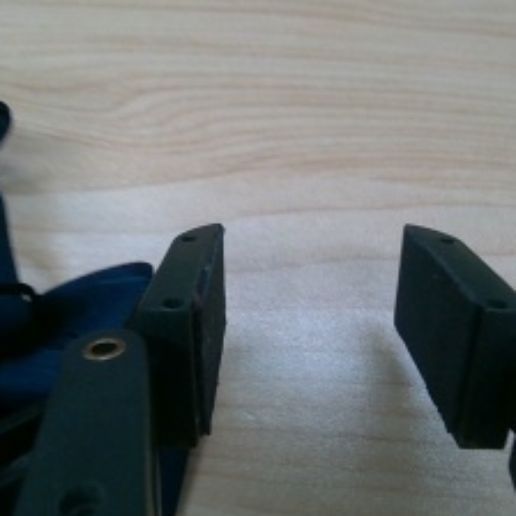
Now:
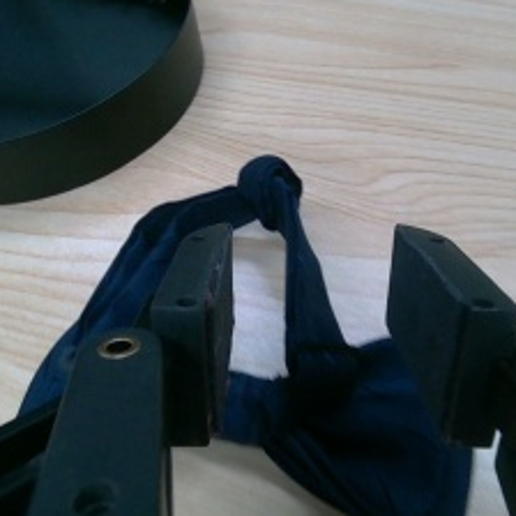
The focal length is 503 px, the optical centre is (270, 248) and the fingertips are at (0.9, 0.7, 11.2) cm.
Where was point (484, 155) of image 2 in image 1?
[247, 64]
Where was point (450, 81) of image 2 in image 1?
out of view
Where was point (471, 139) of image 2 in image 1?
[234, 49]
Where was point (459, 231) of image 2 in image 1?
[213, 147]
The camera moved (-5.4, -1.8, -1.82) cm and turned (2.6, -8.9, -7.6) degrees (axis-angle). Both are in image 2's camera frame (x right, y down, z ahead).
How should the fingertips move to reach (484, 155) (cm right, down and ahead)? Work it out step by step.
Match in image 1: (247, 64)
Lens distortion: small
With the camera's turn undone = (247, 64) rotated by (-2.6, 8.9, 7.6) degrees = (348, 92)
Shift in x = 348 - 484 = -136 px
Pixels from centre = 348 - 270 = 78 px
Depth = (focal length * move right - pixels from centre * move ahead) / shift = (503 * (-5.4) - 78 * (-1.82)) / (-136) = (-2716.2 - (-141.96)) / (-136) = -2574.24 / (-136) = 18.9 cm
Right of the camera = (x - centre x) * depth / focal length = (484 - 270) * 18.9 / 503 = 8.0 cm
Down from the camera = (y - centre y) * depth / focal length = (155 - 248) * 18.9 / 503 = -3.5 cm
Offset = (right, down, depth) - fingertips = (8.0, -3.5, 18.9) - (0.9, 0.7, 11.2) = (7.1, -4.2, 7.7) cm
If I closed now, would that point be between the fingertips? no
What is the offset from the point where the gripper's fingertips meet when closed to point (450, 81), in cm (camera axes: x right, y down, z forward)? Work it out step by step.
Match in image 1: out of view, so can't triangulate
Estimated depth ≈ 21.3 cm
Right of the camera = (x - centre x) * depth / focal length = (450 - 270) * 21.3 / 503 = 7.6 cm
Down from the camera = (y - centre y) * depth / focal length = (81 - 248) * 21.3 / 503 = -7.1 cm
Offset = (right, down, depth) - fingertips = (7.6, -7.1, 21.3) - (0.9, 0.7, 11.2) = (6.7, -7.8, 10.1) cm
If I closed now, would that point be between the fingertips? no
